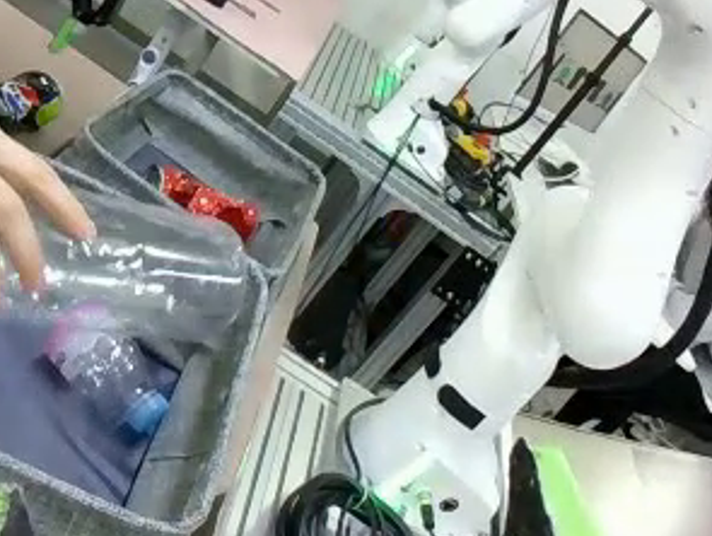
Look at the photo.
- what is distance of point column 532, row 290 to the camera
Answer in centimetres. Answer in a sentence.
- The range from the camera to point column 532, row 290 is 89.3 cm.
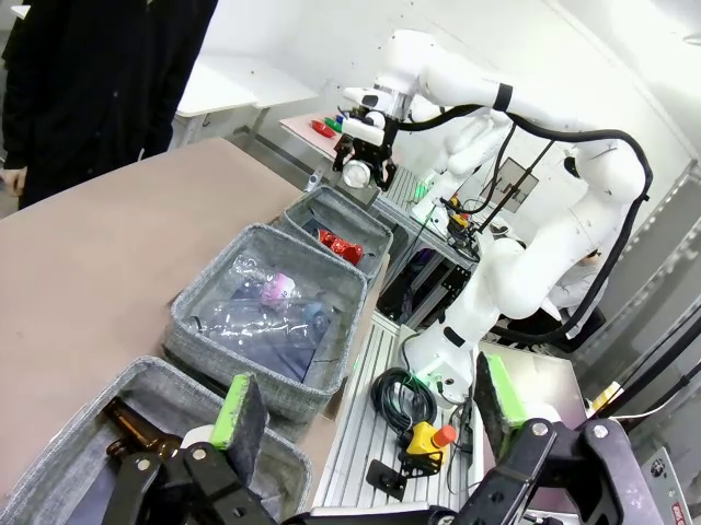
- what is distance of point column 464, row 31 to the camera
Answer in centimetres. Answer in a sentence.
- The range from the camera to point column 464, row 31 is 267.5 cm.
